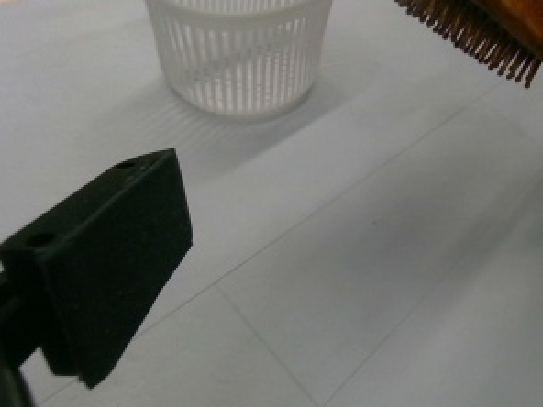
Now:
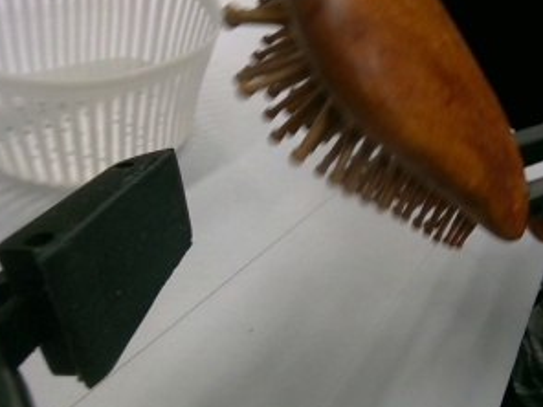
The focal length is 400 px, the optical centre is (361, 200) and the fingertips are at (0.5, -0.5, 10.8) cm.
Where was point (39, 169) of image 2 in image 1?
[219, 103]
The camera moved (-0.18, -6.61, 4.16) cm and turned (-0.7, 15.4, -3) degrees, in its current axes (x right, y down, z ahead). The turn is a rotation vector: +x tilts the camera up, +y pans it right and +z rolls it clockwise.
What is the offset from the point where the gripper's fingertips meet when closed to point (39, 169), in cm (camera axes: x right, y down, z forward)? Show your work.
Match in image 1: (219, 103)
Lens distortion: small
Without the rotation = (219, 103) rotated by (0.7, -15.4, 3) degrees = (87, 72)
Parallax in y = 72 - 169 = -97 px
Pixels from centre = 72 - 200 = -128 px
Depth = (focal length × move down - pixels from centre × move ahead) / parallax = (400 × (-6.61) - (-128) × 4.16) / (-97) = (-2644 - (-532.48)) / (-97) = -2111.52 / (-97) = 21.8 cm
Right of the camera ≈ -17.8 cm
Down from the camera ≈ -1.7 cm
Offset = (right, down, depth) - fingertips = (-17.8, -1.7, 21.8) - (0.5, -0.5, 10.8) = (-18.3, -1.2, 11.0) cm
Is that point where the fingertips would close? no
